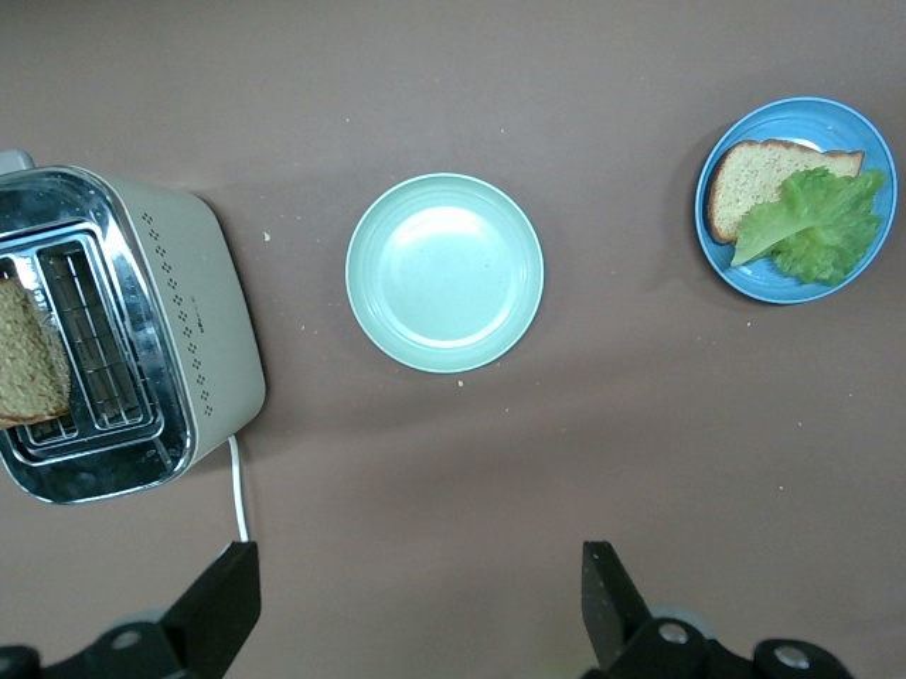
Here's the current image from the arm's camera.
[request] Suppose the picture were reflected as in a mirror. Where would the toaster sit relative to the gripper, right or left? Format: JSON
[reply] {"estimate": "right"}
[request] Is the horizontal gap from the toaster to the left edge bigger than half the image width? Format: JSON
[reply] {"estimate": "no"}
